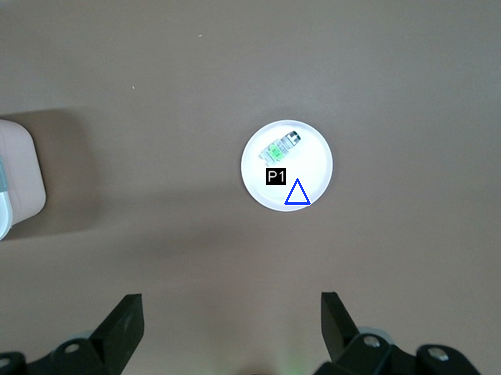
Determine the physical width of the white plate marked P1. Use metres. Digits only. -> 0.187
